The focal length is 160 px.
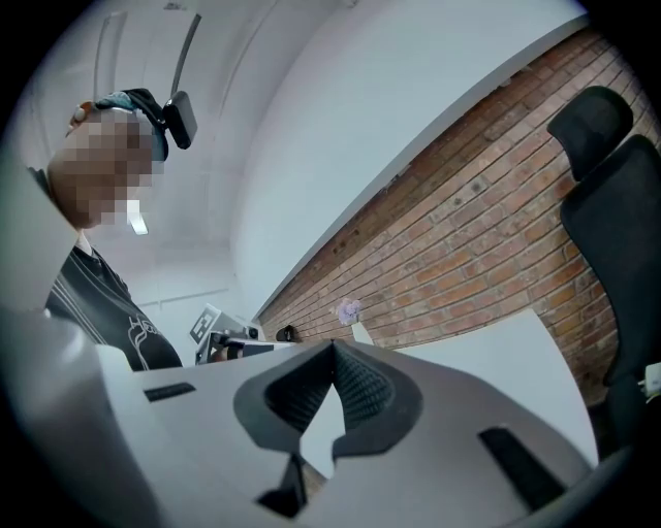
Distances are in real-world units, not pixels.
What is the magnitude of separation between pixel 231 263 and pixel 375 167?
10.519ft

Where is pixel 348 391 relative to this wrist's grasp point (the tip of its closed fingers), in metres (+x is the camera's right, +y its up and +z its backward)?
(0.017, -0.029, 0.023)

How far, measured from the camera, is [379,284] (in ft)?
2.483

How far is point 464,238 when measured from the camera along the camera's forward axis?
1.523ft

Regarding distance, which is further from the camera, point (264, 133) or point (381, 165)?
point (264, 133)

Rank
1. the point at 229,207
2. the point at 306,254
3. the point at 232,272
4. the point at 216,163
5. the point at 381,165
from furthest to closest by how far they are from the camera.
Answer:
the point at 232,272 > the point at 229,207 > the point at 216,163 > the point at 306,254 > the point at 381,165

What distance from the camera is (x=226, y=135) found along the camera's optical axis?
129.2 centimetres

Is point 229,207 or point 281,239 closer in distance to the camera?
point 281,239

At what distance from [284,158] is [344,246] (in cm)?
81.1

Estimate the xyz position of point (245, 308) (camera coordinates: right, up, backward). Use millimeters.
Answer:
(-1557, -808, -2521)

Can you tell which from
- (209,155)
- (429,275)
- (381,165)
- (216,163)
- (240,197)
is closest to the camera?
(381,165)

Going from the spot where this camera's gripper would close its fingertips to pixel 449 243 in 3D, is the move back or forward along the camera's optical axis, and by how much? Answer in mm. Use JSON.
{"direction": "forward", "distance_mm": 399}

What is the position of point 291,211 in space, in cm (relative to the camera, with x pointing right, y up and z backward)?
(-27.1, 34.7, -99.4)

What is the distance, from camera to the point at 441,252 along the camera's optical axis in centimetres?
53.2

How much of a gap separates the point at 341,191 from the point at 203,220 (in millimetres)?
2763

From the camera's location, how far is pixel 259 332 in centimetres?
246.2

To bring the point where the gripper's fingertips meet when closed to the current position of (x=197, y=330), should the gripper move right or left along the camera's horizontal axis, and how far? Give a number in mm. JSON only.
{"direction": "left", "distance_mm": 199}

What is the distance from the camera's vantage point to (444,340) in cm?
52.7

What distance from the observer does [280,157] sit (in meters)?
1.042

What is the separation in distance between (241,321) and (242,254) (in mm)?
1231

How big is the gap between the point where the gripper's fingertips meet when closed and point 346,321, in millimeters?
645

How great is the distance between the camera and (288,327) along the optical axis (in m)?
1.476

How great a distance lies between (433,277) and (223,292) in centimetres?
314.1

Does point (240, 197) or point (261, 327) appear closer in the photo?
point (240, 197)

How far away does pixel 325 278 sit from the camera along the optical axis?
41.54 inches

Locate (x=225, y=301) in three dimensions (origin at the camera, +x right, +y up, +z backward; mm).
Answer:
(-1934, -687, -2465)

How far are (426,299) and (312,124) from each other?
3.693 ft
